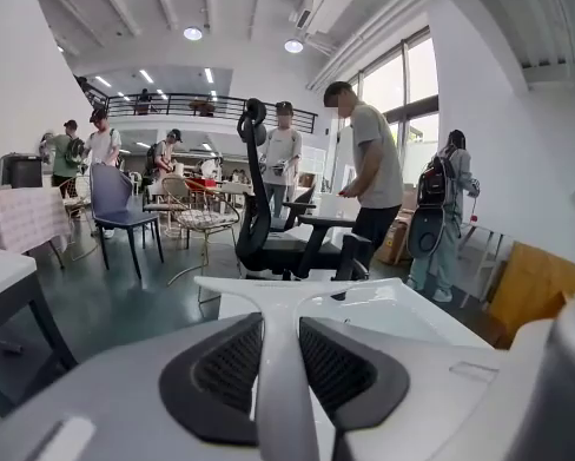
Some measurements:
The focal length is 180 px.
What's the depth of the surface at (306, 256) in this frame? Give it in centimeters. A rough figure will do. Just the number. 74
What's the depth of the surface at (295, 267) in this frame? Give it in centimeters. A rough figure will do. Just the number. 81
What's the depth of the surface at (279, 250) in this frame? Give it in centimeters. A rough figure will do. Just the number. 81
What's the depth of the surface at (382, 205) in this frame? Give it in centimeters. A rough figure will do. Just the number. 92
